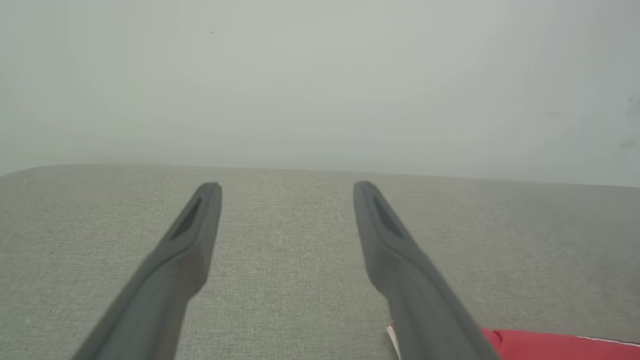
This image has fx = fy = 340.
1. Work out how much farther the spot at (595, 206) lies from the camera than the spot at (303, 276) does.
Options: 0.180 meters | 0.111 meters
0.180 meters
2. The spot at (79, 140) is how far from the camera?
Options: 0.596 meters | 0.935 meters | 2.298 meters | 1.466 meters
0.596 meters
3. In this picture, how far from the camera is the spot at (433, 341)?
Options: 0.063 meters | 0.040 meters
0.063 meters
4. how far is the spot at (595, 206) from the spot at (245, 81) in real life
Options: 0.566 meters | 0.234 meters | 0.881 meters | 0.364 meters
0.566 meters
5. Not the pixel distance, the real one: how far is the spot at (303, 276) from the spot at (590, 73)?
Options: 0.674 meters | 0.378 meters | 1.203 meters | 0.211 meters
0.674 meters
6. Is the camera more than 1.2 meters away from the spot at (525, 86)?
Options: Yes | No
No
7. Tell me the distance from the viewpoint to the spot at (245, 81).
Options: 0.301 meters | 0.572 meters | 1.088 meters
0.572 meters
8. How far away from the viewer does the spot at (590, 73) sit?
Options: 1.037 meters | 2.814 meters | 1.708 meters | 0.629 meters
0.629 meters
